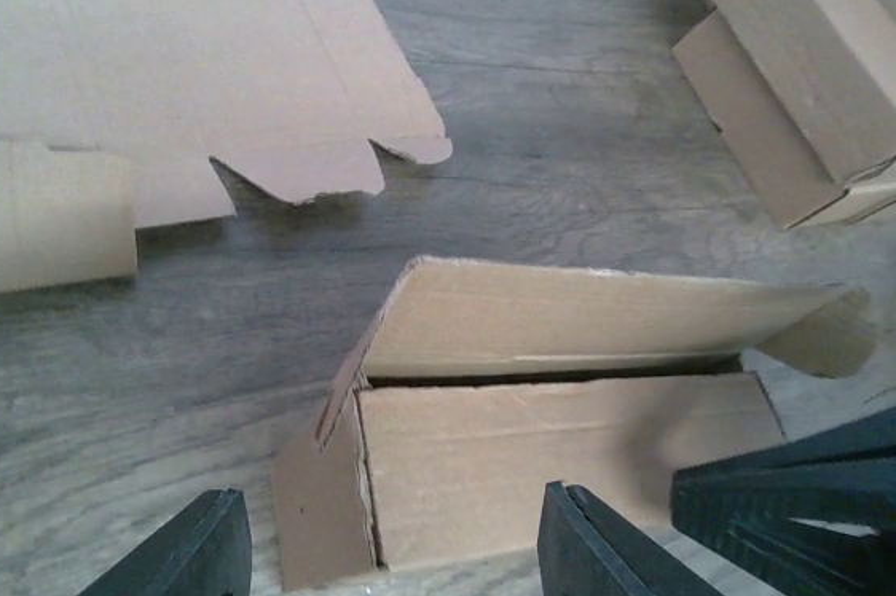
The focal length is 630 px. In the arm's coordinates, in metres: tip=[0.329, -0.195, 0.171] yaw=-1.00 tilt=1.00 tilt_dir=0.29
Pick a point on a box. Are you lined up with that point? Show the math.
Box: at (522, 338)
Going straight down, the gripper lands at: (219, 592)
Error right in the picture ≈ 0.067 m
Error up in the picture ≈ 0.067 m
Picture right, in the arm's axes = (cos(yaw), sin(yaw)) = (cos(-1.00), sin(-1.00)) = (0.540, -0.841)
Picture up, in the arm's axes = (-sin(yaw), cos(yaw)) = (0.841, 0.540)
Move = error right · picture right + error up · picture up = 0.067 · (0.540, -0.841) + 0.067 · (0.841, 0.540) = (0.093, -0.020) m
New position = tip + move = (0.329, -0.195) + (0.093, -0.020) = (0.422, -0.215) m
Distance to move = √(0.093² + (-0.020)²) = 0.095 m
Lined up (within 0.02 m)? 0.095 ≥ 0.02, so no
